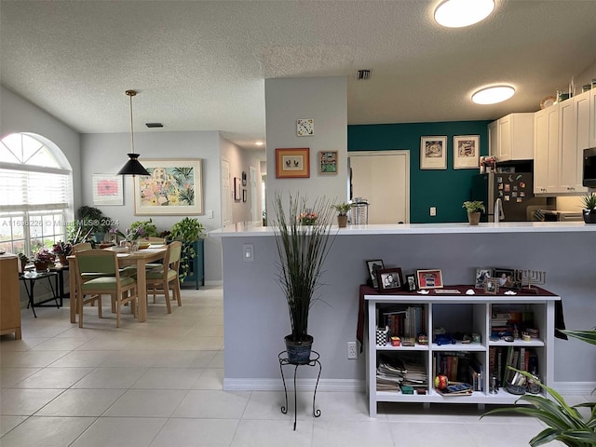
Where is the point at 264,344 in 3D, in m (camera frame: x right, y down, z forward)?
(-0.24, 0.86, 2.92)

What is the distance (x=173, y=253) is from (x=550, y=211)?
4.53 meters

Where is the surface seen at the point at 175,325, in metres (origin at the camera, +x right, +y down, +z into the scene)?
(-1.34, 1.11, 4.50)

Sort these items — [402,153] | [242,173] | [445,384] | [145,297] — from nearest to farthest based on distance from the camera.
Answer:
[445,384]
[145,297]
[402,153]
[242,173]

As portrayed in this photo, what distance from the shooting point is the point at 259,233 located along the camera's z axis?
2723mm

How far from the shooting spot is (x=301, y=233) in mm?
2660

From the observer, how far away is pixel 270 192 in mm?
4230

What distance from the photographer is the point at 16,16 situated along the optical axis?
325 centimetres

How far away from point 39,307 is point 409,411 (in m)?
4.87

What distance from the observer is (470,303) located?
8.28 ft

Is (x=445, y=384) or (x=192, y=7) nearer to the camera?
(x=445, y=384)

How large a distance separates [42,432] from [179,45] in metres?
3.08

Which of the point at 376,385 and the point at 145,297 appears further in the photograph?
the point at 145,297

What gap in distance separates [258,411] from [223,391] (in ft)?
1.28

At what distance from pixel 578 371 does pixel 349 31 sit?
3.01 metres

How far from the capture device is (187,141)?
6457 millimetres

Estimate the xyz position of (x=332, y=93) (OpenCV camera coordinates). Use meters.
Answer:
(0.35, -1.31, 4.14)

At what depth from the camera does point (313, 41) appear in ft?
11.4

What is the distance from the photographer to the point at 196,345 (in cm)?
387

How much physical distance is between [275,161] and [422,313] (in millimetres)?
2200

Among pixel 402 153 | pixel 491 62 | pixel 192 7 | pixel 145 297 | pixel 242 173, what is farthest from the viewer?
pixel 242 173

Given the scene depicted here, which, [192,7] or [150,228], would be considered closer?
[192,7]

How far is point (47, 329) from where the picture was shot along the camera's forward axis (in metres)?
4.44
